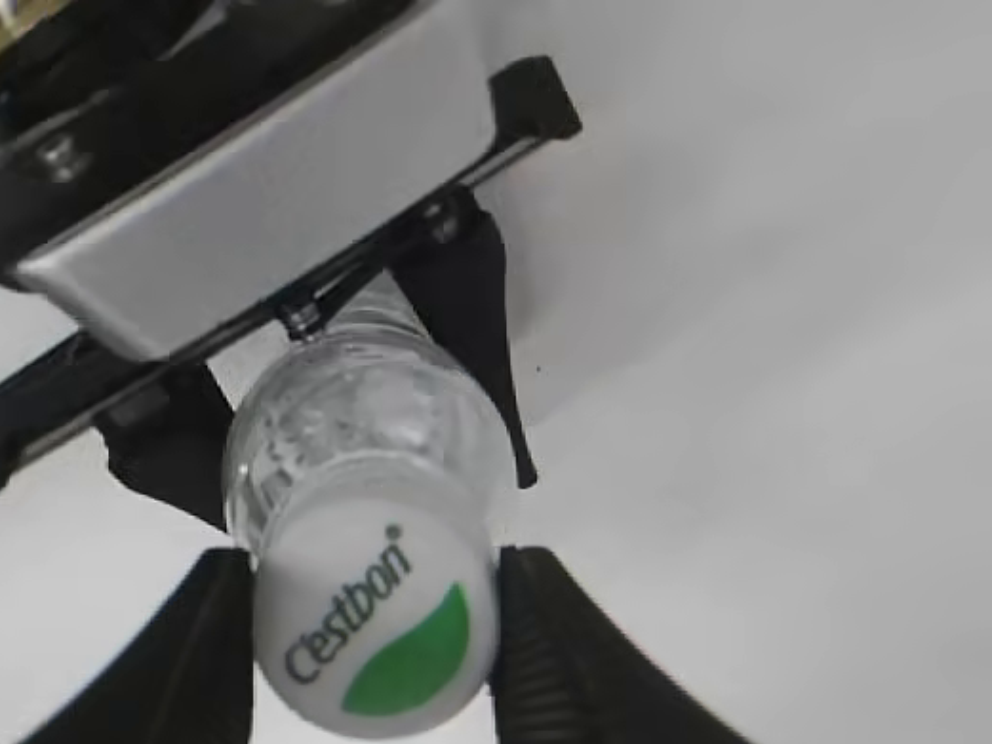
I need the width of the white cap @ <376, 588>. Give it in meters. ~0.029 m
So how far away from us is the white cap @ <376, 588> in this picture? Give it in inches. ~4.3 in
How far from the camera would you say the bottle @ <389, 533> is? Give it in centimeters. ~10.9 cm
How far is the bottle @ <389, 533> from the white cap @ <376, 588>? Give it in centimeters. ~0.7 cm
